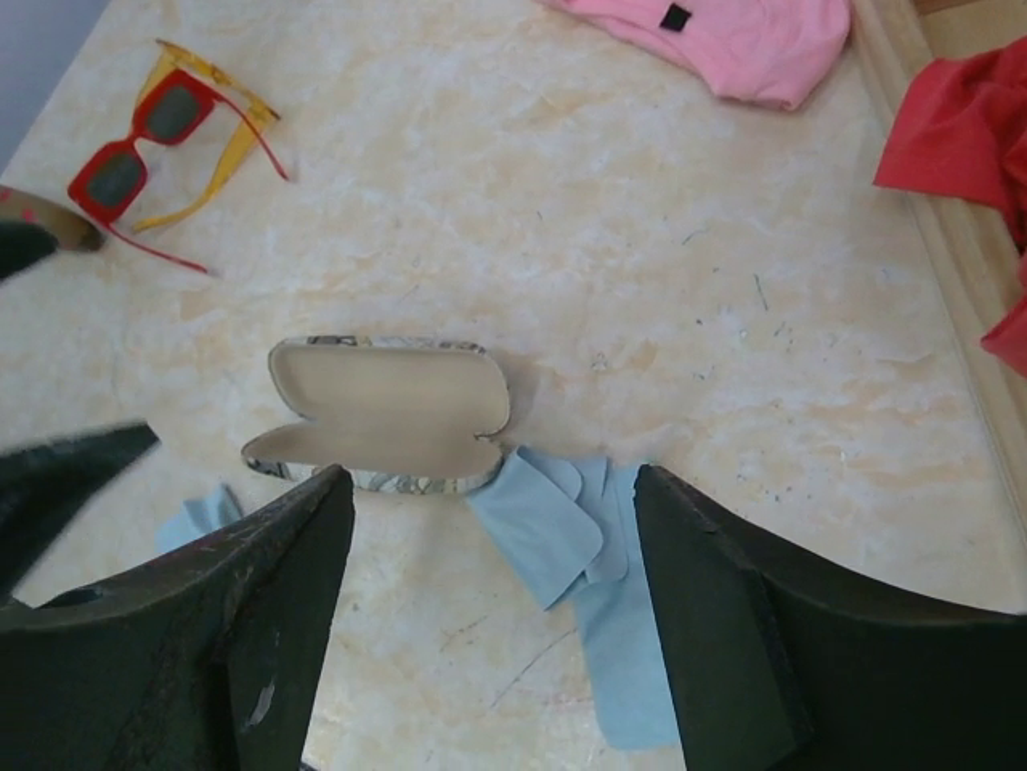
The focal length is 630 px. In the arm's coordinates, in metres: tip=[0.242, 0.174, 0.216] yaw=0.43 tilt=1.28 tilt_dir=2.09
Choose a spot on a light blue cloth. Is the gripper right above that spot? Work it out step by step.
Light blue cloth: pixel (201, 514)
Going straight down, the gripper lands at: (609, 573)
Gap right in the picture ≈ -0.269 m
Gap up in the picture ≈ 0.045 m
Picture right, in the arm's axes = (cos(yaw), sin(yaw)) = (cos(0.43), sin(0.43)) = (0.909, 0.417)
Picture up, in the arm's axes = (-sin(yaw), cos(yaw)) = (-0.417, 0.909)
Move = gap right × picture right + gap up × picture up = -0.269 × (0.909, 0.417) + 0.045 × (-0.417, 0.909) = (-0.263, -0.071) m
Goal = tip + move = (0.242, 0.174) + (-0.263, -0.071) = (-0.021, 0.103) m
Length of the move = √((-0.263)² + (-0.071)²) = 0.272 m
Lined up (within 0.02 m)? 0.272 ≥ 0.02, so no
